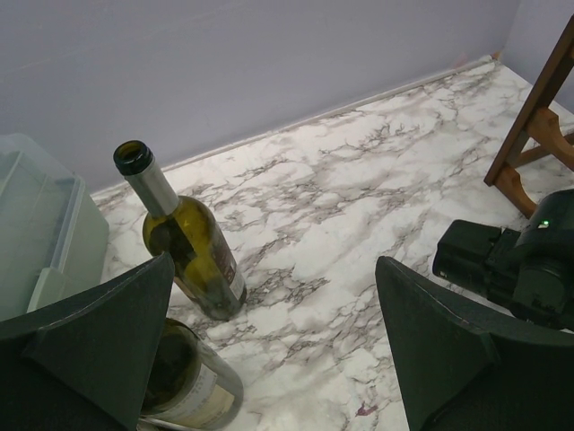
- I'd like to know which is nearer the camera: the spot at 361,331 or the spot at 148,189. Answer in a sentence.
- Of the spot at 361,331 and the spot at 148,189, the shallower in depth is the spot at 148,189.
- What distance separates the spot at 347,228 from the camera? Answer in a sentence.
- Relative to the camera, the spot at 347,228 sits at a depth of 55.5cm.
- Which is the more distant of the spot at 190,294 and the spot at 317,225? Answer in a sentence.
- Comparing how far the spot at 190,294 and the spot at 317,225 are from the camera, the farther is the spot at 317,225.
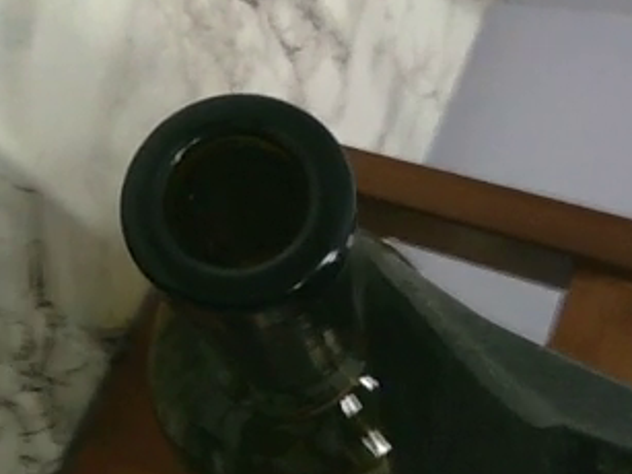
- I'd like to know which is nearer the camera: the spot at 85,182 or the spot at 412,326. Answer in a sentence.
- Of the spot at 85,182 and the spot at 412,326, the shallower in depth is the spot at 412,326.
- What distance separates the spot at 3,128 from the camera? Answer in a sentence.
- Relative to the camera, the spot at 3,128 sits at a depth of 17.6cm.
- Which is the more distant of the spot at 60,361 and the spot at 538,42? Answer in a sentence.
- Comparing how far the spot at 60,361 and the spot at 538,42 are from the camera, the farther is the spot at 538,42.
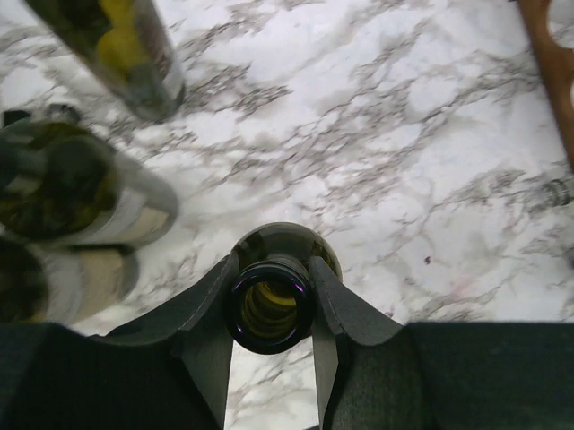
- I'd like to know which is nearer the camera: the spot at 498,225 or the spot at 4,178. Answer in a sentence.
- Of the spot at 498,225 and the spot at 4,178, the shallower in depth is the spot at 4,178.
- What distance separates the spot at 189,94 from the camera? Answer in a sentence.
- Relative to the camera, the spot at 189,94 sits at a depth of 39.9cm.
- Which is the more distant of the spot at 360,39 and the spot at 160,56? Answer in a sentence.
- Comparing how far the spot at 360,39 and the spot at 160,56 are from the camera, the farther is the spot at 360,39.
